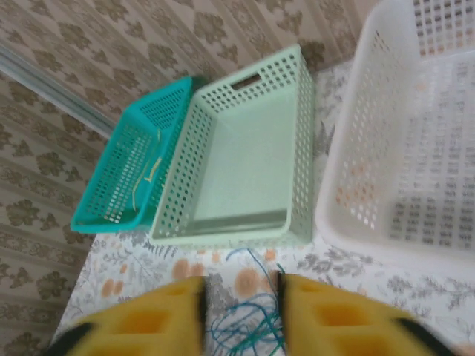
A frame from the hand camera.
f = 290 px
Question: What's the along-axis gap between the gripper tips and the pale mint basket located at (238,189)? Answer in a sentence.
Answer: Measured along the approach axis, the fingertips are short of the pale mint basket located at (238,189) by 15.4in.

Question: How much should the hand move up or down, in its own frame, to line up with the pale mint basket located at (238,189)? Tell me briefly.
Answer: Shift 6.6in down.

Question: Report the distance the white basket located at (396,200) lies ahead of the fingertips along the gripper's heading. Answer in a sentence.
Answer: The approach depth from the fingertips to the white basket located at (396,200) is about 9.2in.

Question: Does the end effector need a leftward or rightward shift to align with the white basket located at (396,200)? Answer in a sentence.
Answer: With the gripper as reference, the white basket located at (396,200) sits to the right.

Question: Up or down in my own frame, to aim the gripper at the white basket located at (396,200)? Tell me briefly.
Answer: You'd move down.

